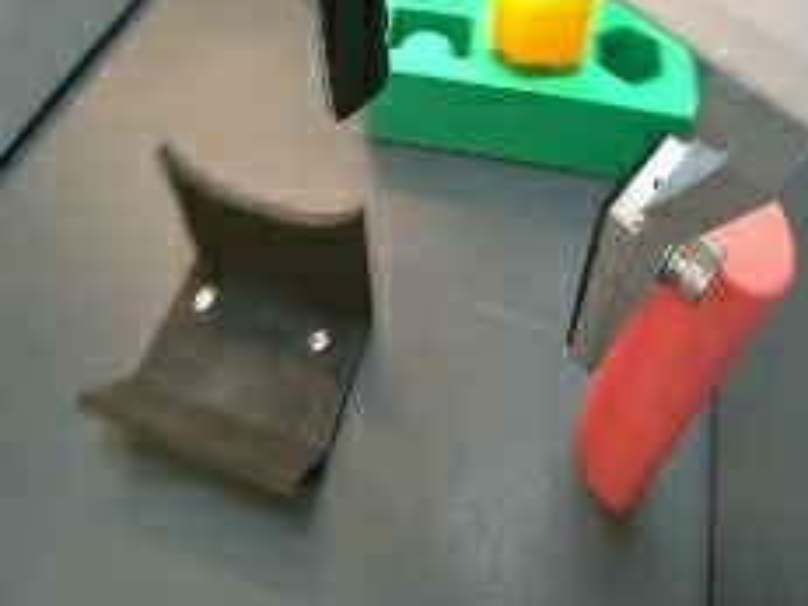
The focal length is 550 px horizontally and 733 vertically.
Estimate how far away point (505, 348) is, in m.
0.336
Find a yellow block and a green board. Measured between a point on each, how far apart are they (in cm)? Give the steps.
Yellow block: at (543, 15), depth ≈ 33.9 cm
Green board: at (445, 89), depth ≈ 37.4 cm
Difference across the image ≈ 6.5 cm
Depth difference = 37.4 - 33.9 = 3.5 cm
Straight-line distance = sqrt(difference across the image^2 + depth difference^2) = sqrt(6.5^2 + 3.5^2) = 7.4 cm
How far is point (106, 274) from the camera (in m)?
0.349
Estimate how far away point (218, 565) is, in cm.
27.4
